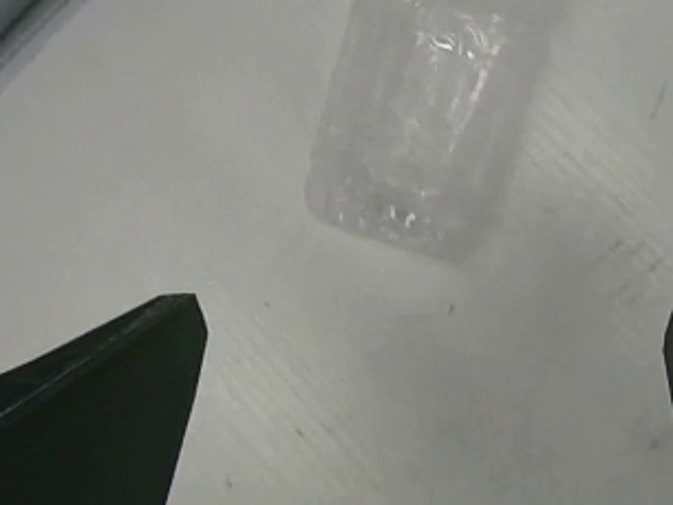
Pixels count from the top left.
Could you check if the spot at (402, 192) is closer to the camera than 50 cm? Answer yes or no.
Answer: yes
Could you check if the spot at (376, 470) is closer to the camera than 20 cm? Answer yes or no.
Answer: no
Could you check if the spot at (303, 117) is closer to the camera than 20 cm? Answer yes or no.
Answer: no
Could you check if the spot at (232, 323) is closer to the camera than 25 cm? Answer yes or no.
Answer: no
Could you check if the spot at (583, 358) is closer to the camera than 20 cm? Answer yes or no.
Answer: no
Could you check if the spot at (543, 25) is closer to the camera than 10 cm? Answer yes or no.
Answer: no
